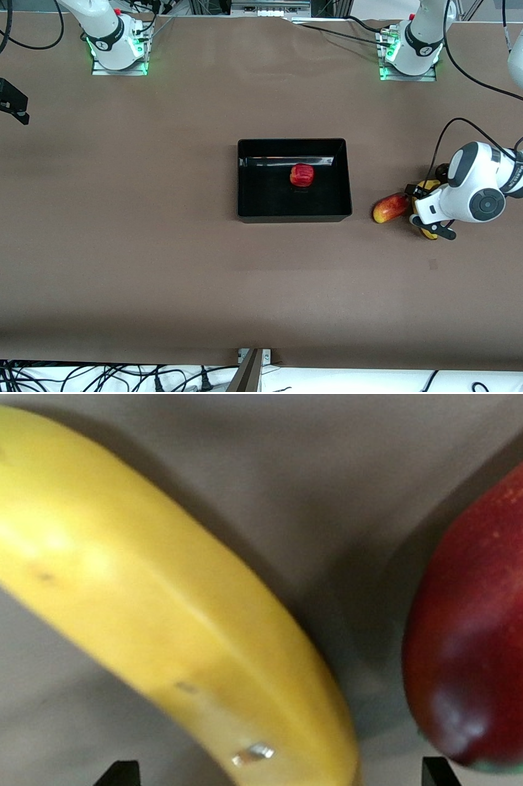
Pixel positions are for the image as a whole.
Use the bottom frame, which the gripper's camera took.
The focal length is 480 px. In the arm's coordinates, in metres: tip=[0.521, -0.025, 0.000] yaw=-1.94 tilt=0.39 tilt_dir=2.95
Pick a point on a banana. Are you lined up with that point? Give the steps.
Banana: at (150, 610)
Going straight down, the gripper lands at: (283, 769)
Gap right in the image: about -0.026 m
Gap up in the image: about 0.079 m
Image right, in the arm's axes = (cos(yaw), sin(yaw)) = (cos(-1.94), sin(-1.94)) = (-0.361, -0.933)
Image up, in the arm's axes = (-sin(yaw), cos(yaw)) = (0.933, -0.361)
Move = gap right * image right + gap up * image up = -0.026 * (-0.361, -0.933) + 0.079 * (0.933, -0.361) = (0.083, -0.004) m
New position = tip + move = (0.521, -0.025) + (0.083, -0.004) = (0.604, -0.029) m
Length of the move = sqrt(0.083^2 + (-0.004)^2) = 0.083 m
Lined up (within 0.02 m)? 0.083 >= 0.02, so no
